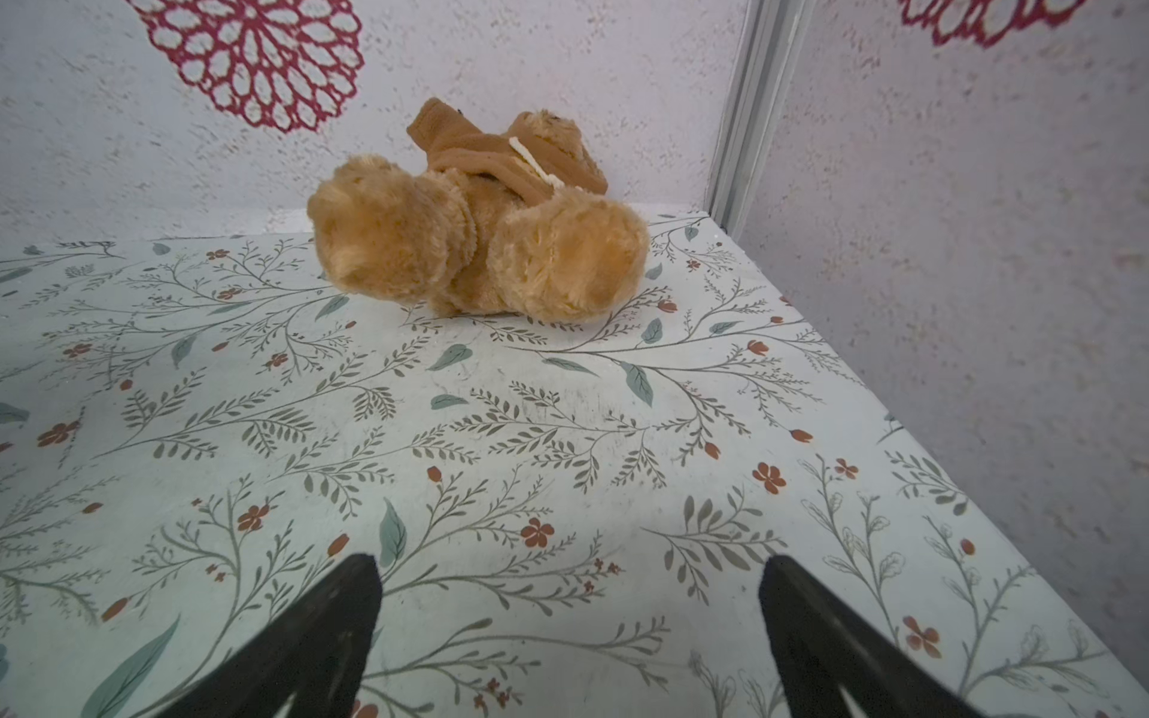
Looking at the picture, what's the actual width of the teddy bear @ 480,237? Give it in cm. 17.5
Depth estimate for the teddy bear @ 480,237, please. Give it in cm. 26.8
